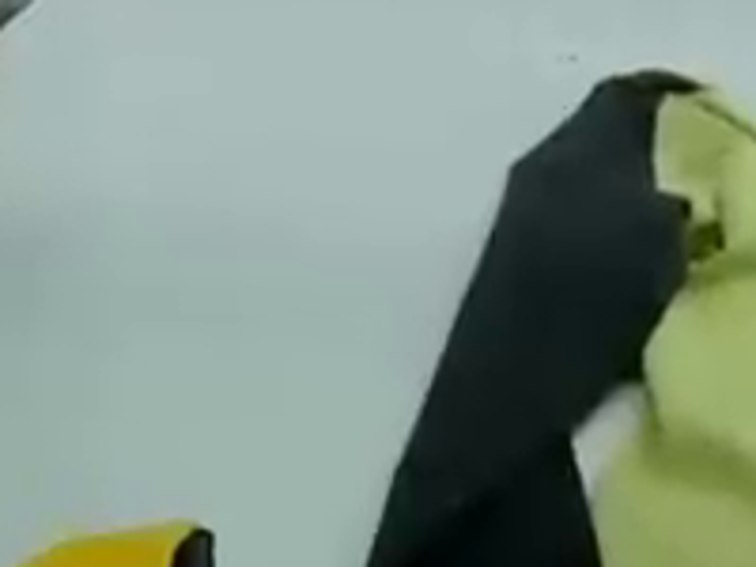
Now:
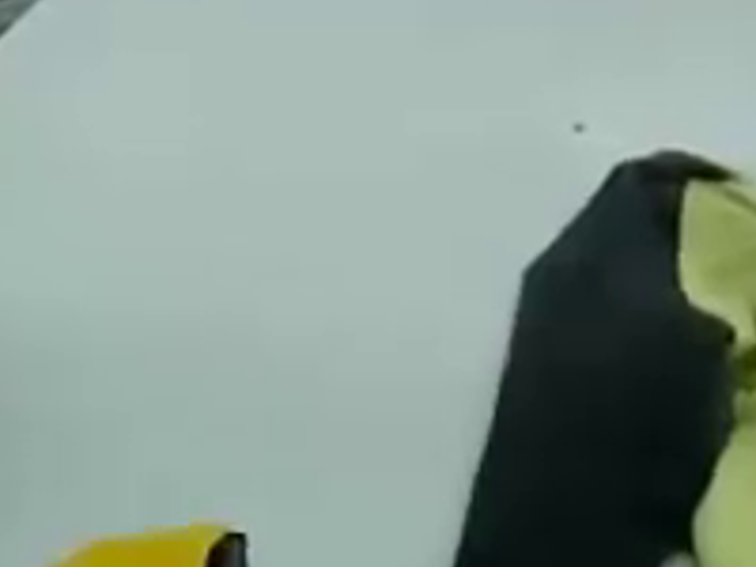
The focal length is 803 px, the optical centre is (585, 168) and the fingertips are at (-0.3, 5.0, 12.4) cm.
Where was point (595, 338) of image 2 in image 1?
[572, 219]
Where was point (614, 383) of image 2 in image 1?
[583, 247]
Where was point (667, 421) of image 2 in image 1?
[631, 282]
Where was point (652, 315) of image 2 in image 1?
[623, 199]
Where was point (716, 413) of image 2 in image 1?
[669, 269]
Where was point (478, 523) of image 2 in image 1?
[453, 354]
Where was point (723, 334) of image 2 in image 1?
[681, 209]
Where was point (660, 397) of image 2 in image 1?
[627, 264]
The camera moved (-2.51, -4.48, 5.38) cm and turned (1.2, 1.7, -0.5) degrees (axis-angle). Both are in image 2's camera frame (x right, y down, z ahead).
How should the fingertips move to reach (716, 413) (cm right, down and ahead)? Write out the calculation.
In image 1: (669, 269)
Lens distortion: too large to triangulate
Depth by eye: about 30.9 cm
Right of the camera: about 5.3 cm
Down from the camera: about 9.8 cm
From the fingertips = (right, down, depth) - fingertips = (5.3, 9.8, 30.9) - (-0.3, 5.0, 12.4) = (5.6, 4.8, 18.5) cm
If I closed now, would that point be between the fingertips? no
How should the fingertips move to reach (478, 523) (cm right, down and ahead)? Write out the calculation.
In image 1: (453, 354)
Lens distortion: too large to triangulate
Depth by eye: about 26.0 cm
Right of the camera: about -3.8 cm
Down from the camera: about 12.4 cm
From the fingertips = (right, down, depth) - fingertips = (-3.8, 12.4, 26.0) - (-0.3, 5.0, 12.4) = (-3.5, 7.4, 13.6) cm
If I closed now, would that point be between the fingertips? no
